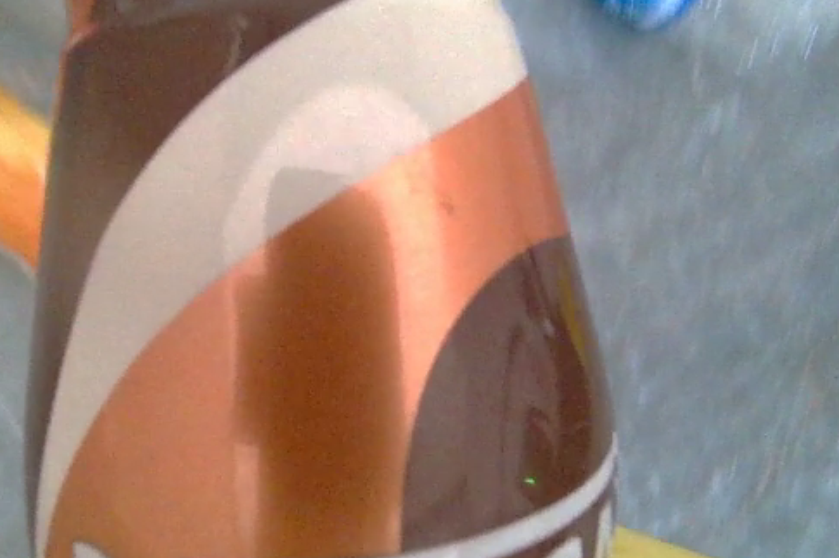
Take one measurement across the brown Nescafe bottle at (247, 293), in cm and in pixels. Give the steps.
Physical size ~ 5.4 cm
Edges: (38, 293), (582, 293)
Apparent size = 582 - 38 = 544 px
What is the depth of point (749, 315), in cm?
36.7
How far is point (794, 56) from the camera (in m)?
0.401
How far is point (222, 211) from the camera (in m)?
0.056
